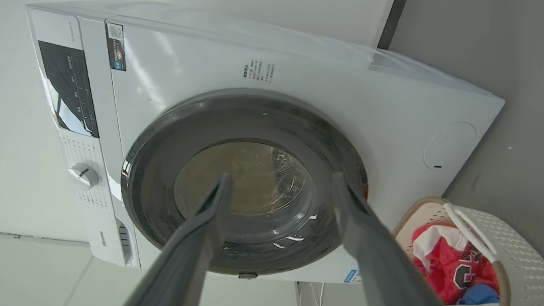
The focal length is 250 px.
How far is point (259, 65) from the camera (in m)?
0.391
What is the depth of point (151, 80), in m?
0.396
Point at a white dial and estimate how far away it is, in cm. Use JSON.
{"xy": [83, 176], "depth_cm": 49.2}
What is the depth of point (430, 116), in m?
0.465
